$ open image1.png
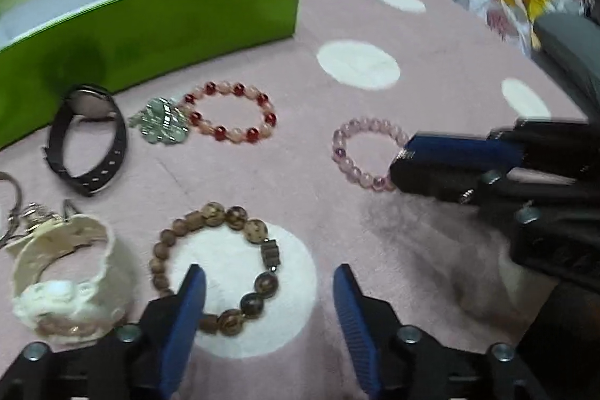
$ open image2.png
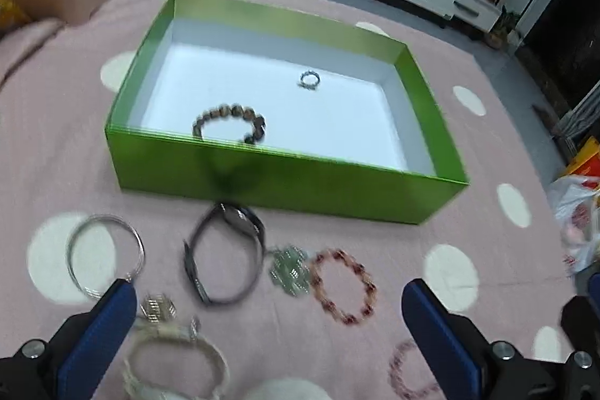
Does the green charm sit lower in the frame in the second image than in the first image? Yes.
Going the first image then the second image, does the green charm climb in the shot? No.
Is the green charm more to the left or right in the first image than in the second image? Left.
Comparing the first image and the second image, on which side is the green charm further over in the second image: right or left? Right.
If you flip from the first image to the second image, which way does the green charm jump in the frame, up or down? Down.
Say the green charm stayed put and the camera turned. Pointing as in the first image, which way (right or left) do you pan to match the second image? Left.
